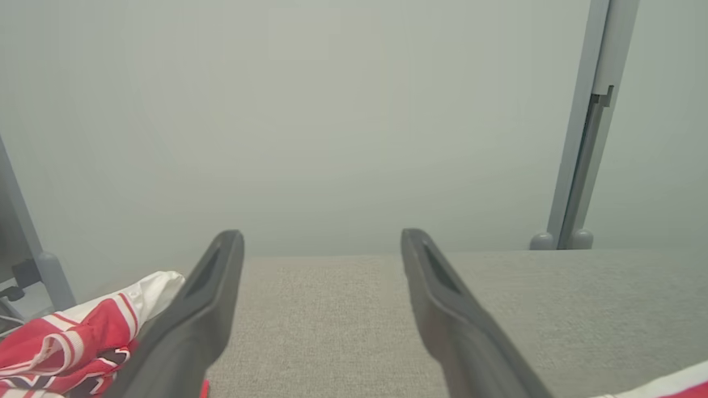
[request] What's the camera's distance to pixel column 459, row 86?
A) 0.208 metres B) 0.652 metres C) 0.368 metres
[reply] B) 0.652 metres
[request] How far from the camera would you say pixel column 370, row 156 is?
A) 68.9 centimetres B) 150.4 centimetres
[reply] A) 68.9 centimetres
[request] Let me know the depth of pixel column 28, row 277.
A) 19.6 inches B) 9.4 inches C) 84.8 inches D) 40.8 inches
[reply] D) 40.8 inches
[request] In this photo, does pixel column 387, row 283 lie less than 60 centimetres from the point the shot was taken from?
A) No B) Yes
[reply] B) Yes
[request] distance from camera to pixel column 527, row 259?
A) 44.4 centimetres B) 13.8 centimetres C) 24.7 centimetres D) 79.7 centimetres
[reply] A) 44.4 centimetres
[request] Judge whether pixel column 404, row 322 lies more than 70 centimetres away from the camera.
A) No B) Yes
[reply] A) No
